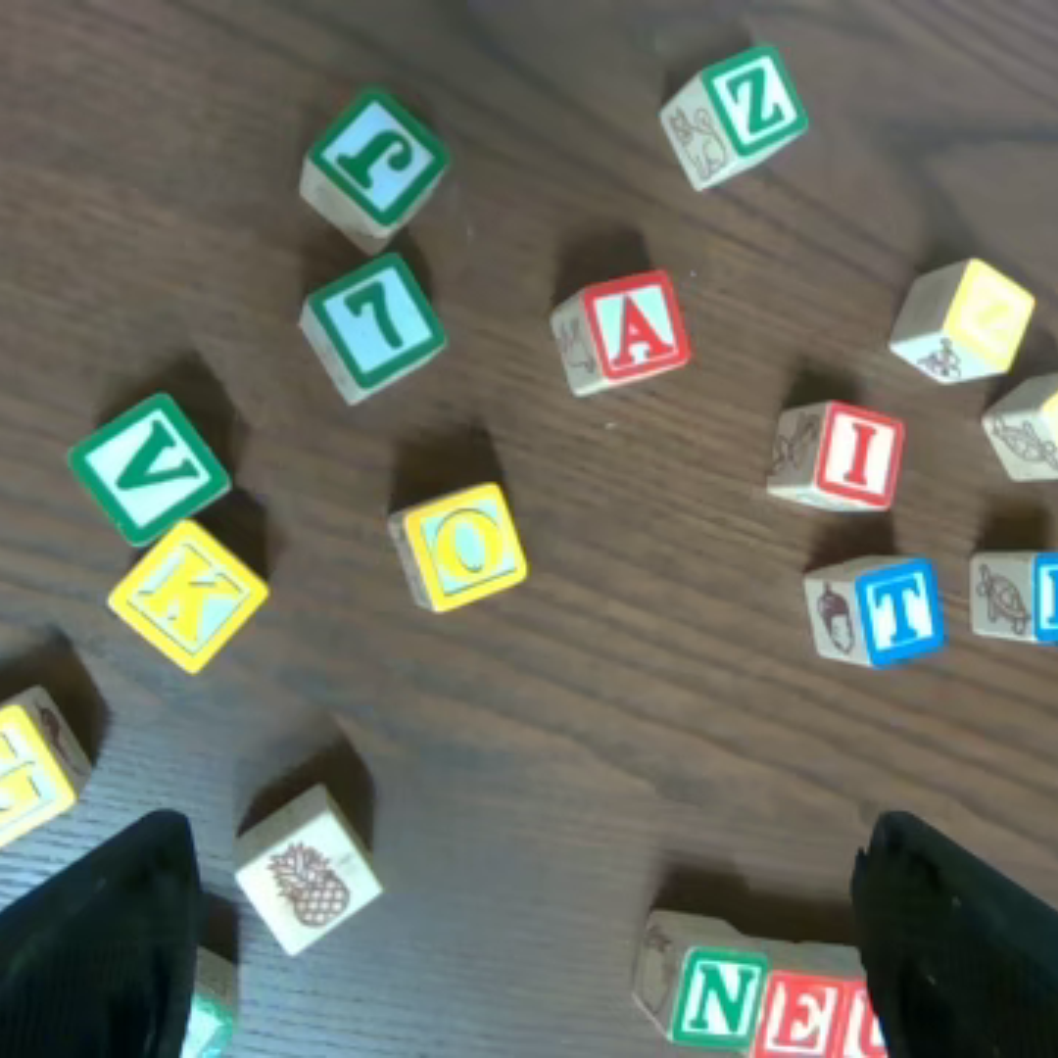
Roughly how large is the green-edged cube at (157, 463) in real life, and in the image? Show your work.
Actual span ≈ 3.0 cm
Opposite edges: (100, 505), (198, 435)
Span in pixels = sqrt((198 - 100)^2 + (505 - 435)^2) = 120 px
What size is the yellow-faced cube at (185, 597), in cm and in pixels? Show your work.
Actual span ≈ 3.0 cm
Opposite edges: (148, 639), (228, 552)
Span in pixels = sqrt((228 - 148)^2 + (639 - 552)^2) = 118 px
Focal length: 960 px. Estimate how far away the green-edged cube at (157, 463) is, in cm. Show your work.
Distance = focal length * actual span / span in pixels = 960 * 3.0 / 120 = 24.0 cm
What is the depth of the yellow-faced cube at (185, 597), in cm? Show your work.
Distance = focal length * actual span / span in pixels = 960 * 3.0 / 118 = 24.4 cm
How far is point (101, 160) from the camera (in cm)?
27.1
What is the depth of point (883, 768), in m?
0.344
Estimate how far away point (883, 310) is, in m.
0.345
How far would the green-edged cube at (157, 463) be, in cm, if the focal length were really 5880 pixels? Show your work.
Distance = focal length * actual span / span in pixels = 5880 * 3.0 / 120 = 147.0 cm
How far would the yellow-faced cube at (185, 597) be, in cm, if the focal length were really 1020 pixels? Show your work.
Distance = focal length * actual span / span in pixels = 1020 * 3.0 / 118 = 25.9 cm
